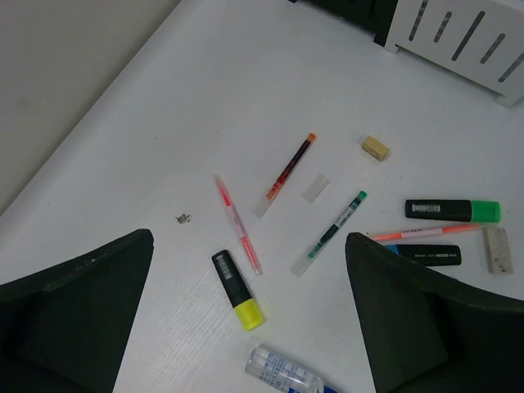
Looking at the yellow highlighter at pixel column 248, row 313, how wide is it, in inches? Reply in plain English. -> From the image, the width of the yellow highlighter at pixel column 248, row 313 is estimated at 1.0 in.
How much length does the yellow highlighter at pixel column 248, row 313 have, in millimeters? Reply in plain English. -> In the real world, the longest dimension of the yellow highlighter at pixel column 248, row 313 is about 104 mm.
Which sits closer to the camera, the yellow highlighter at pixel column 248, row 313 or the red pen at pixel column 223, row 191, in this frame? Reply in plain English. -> Comparing the yellow highlighter at pixel column 248, row 313 and the red pen at pixel column 223, row 191, the smaller distance from the camera belongs to the yellow highlighter.
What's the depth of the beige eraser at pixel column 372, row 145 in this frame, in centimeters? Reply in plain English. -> Seen from the camera, the beige eraser at pixel column 372, row 145 lies at a depth of 41.8 cm.
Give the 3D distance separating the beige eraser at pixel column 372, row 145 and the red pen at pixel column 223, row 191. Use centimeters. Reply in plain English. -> The beige eraser at pixel column 372, row 145 and the red pen at pixel column 223, row 191 are 21.1 cm apart.
